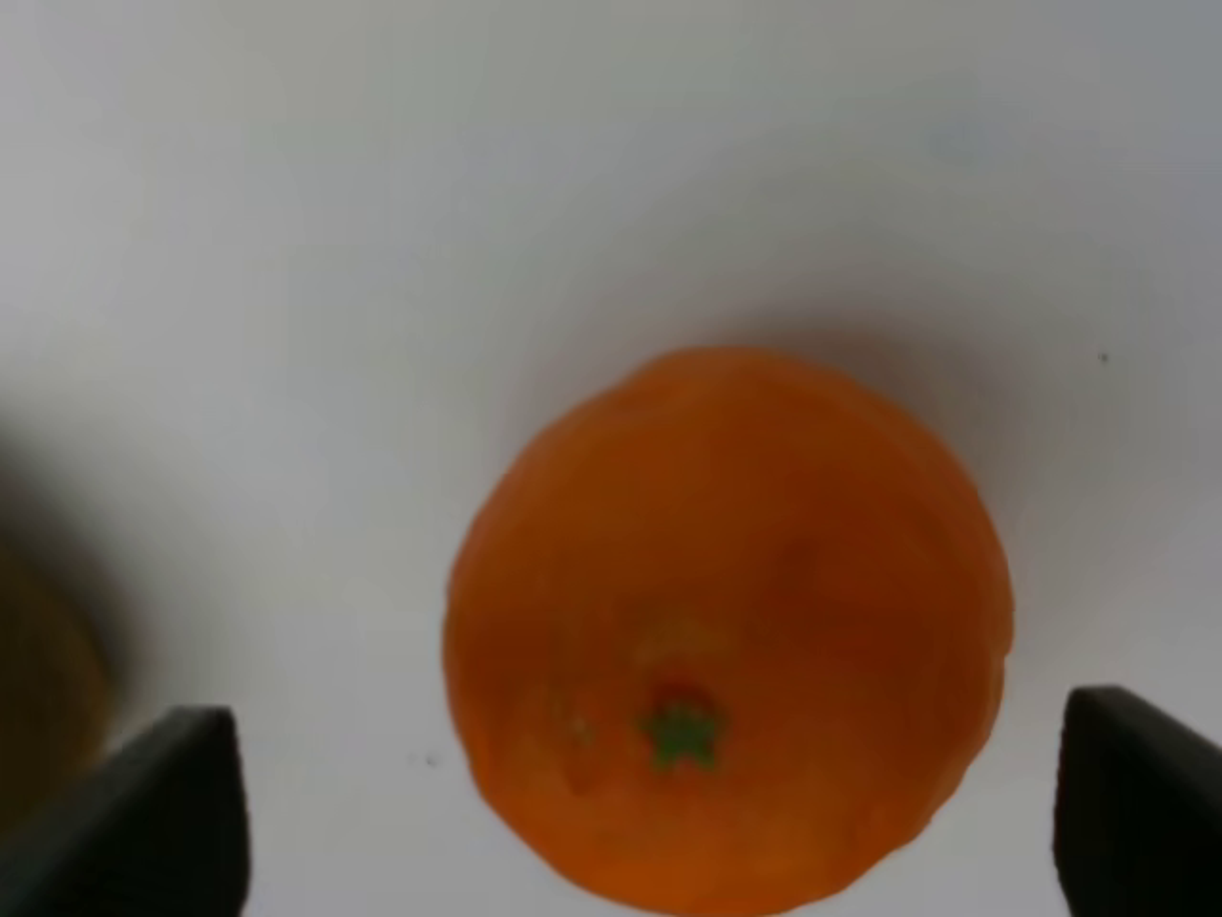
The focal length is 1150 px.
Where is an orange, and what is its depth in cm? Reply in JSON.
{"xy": [730, 621], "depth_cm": 13.0}
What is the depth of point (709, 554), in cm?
13.2
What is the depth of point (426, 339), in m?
0.177
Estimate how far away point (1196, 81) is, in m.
0.156
